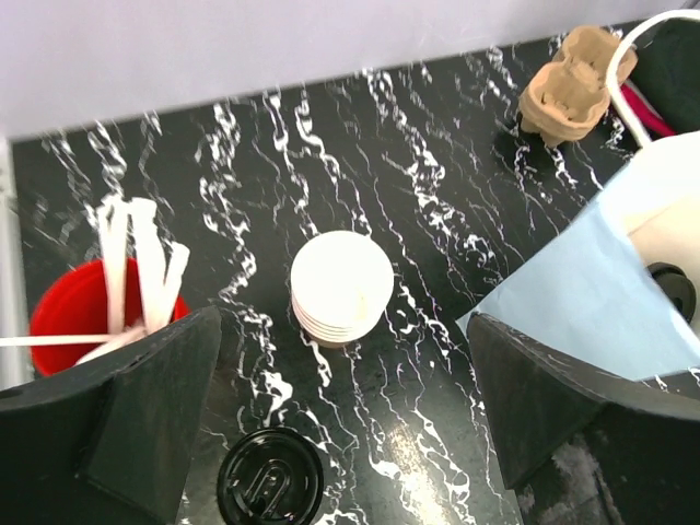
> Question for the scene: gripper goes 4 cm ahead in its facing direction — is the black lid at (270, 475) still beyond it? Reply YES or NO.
NO.
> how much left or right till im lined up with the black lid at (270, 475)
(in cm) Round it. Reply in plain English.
7 cm left, more or less.
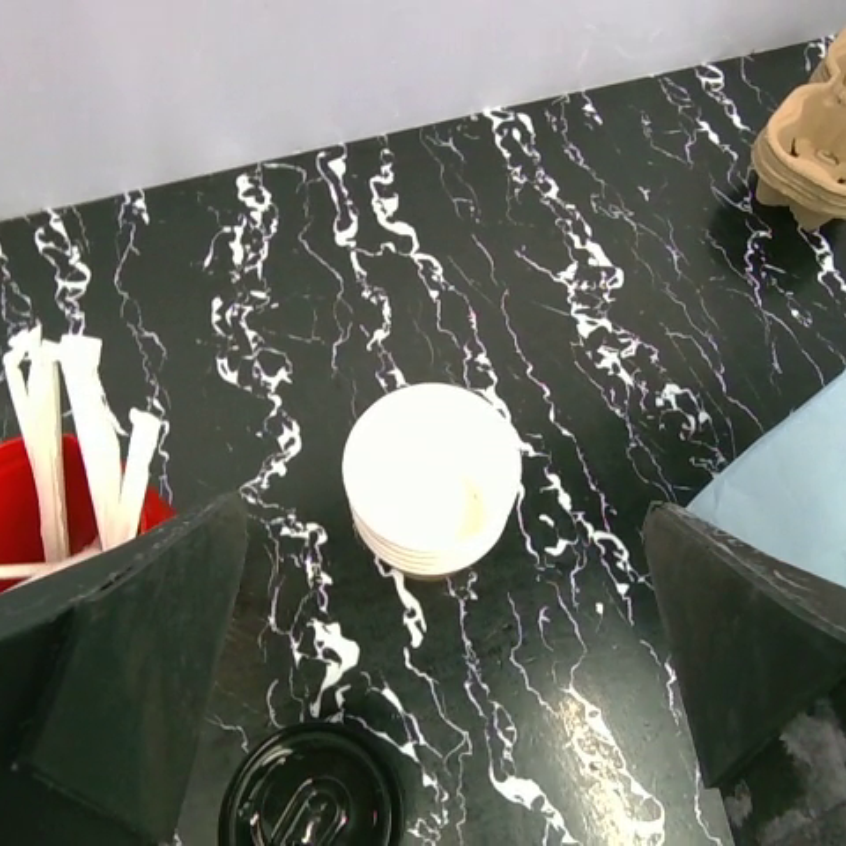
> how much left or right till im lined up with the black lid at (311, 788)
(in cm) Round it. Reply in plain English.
7 cm left, more or less.
